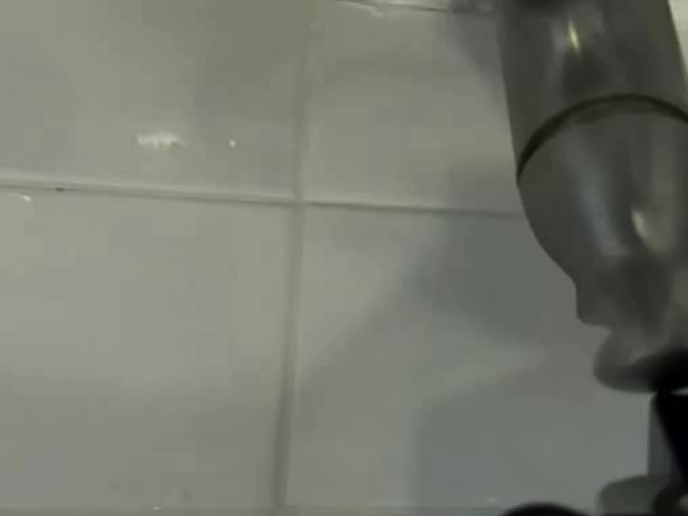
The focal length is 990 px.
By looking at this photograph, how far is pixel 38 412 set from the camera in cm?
27.3

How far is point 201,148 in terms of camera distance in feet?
1.120

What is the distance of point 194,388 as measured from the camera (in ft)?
0.918

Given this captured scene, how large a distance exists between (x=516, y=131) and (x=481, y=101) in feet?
0.359

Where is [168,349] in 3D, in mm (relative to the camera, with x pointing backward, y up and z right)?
(-288, -26, -48)

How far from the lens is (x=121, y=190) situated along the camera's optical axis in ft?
1.070

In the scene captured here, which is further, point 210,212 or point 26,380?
point 210,212

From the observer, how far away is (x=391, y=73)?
1.227 feet

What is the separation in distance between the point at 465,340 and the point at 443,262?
1.22 inches

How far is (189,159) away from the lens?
0.337 m

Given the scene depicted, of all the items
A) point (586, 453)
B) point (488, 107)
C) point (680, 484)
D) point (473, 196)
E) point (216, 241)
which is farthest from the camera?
point (488, 107)

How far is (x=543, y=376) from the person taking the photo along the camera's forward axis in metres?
0.288

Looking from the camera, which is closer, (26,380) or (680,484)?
(680,484)

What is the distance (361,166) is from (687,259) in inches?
5.49

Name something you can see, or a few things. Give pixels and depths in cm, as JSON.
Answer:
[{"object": "tiled wall", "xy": [102, 348], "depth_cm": 28.7}]

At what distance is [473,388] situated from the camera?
11.17 inches

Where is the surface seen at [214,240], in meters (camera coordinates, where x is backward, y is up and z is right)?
(-0.315, 0.005, -0.038)

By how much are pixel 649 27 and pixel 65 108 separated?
0.193 m
